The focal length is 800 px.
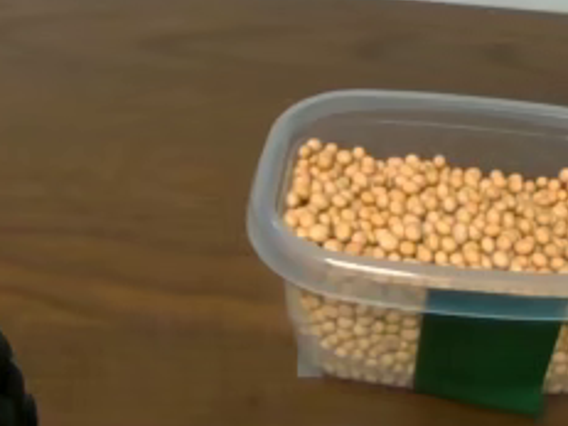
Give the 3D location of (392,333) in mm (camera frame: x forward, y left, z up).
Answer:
(277, -38, -41)

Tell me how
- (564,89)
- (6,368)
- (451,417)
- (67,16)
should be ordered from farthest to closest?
(67,16)
(564,89)
(451,417)
(6,368)

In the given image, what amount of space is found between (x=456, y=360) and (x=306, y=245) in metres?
0.070

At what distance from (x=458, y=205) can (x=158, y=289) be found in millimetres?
131

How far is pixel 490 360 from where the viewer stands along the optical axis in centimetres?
27.8

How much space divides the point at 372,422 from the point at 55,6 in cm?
40.2

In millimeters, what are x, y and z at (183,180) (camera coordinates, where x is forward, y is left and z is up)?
(410, 48, 17)

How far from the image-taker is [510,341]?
0.884 ft

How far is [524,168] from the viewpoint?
0.327 m

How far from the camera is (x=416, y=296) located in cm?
25.4

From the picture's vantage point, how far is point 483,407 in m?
0.299

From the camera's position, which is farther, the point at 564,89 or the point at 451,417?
the point at 564,89

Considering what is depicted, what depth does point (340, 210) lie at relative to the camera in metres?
0.298

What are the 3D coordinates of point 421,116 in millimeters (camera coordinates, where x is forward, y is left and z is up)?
(335, -59, 41)

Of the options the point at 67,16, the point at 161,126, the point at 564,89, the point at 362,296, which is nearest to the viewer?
the point at 362,296

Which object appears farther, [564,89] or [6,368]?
[564,89]

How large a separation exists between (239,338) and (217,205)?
87mm

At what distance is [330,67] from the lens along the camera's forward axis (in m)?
0.507

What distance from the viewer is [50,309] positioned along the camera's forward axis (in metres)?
0.343

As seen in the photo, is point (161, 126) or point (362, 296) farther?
point (161, 126)

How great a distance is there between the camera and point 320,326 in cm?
28.4

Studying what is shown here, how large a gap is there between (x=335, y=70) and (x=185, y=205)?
0.159m
